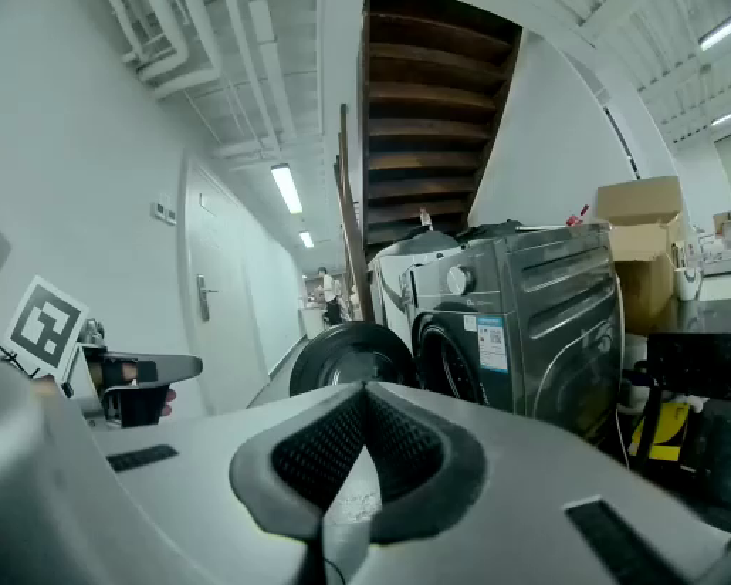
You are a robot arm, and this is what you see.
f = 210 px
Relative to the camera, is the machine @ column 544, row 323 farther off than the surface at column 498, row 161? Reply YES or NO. NO.
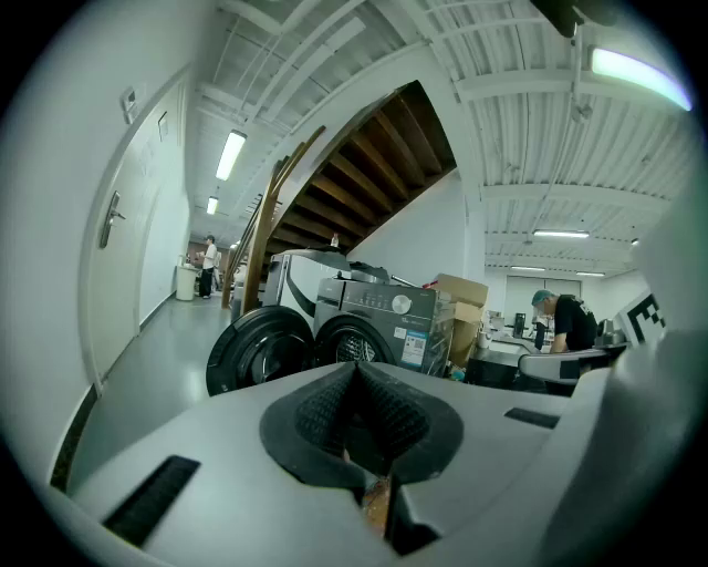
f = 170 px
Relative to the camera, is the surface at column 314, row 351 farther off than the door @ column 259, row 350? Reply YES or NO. YES.
